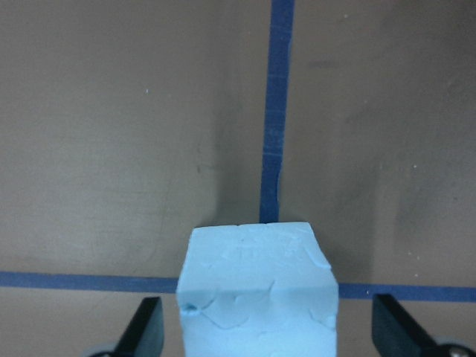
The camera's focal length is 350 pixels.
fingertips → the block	1.5 inches
